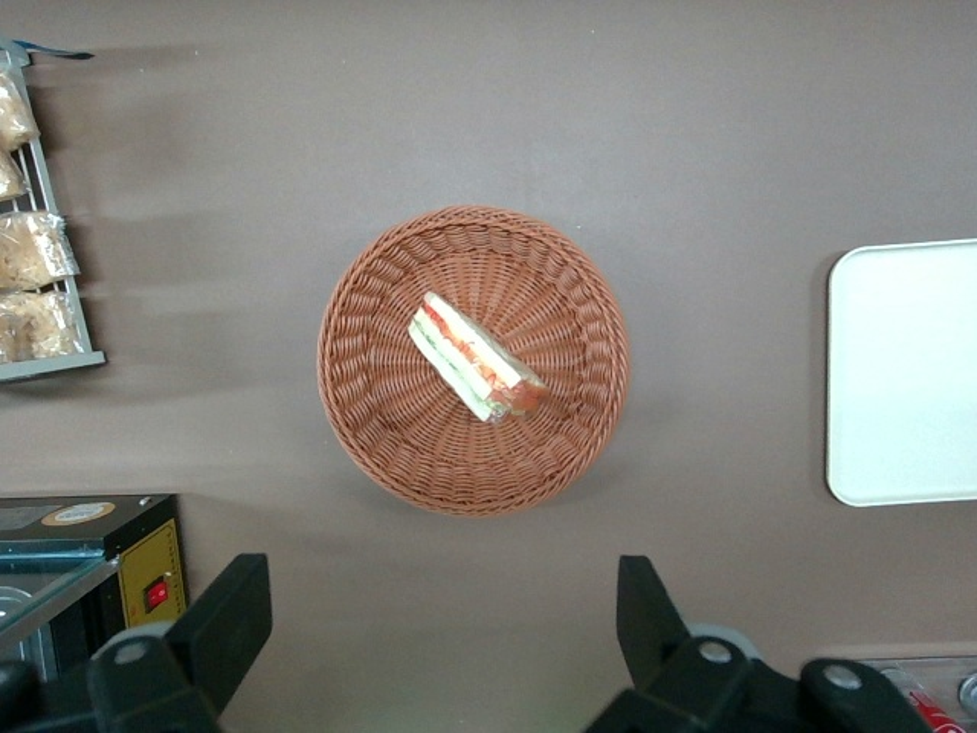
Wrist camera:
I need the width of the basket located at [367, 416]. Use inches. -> 11.5
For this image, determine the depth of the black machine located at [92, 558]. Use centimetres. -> 51.9
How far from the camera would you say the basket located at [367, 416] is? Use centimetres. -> 59.5
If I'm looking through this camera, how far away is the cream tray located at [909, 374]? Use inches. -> 23.4
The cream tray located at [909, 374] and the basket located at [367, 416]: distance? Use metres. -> 0.549
